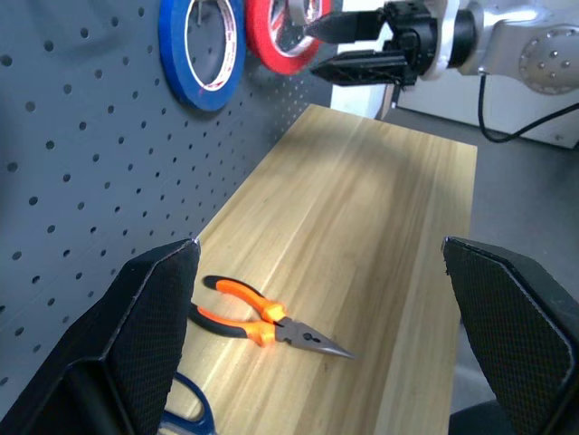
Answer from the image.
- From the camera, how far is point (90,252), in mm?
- 264 millimeters
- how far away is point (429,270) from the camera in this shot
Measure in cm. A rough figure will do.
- 37 centimeters
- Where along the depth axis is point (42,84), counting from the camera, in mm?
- 194 millimeters
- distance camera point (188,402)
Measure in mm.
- 276 millimeters
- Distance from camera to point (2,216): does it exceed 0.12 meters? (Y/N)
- Y
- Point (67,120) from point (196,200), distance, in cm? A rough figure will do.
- 17 centimeters
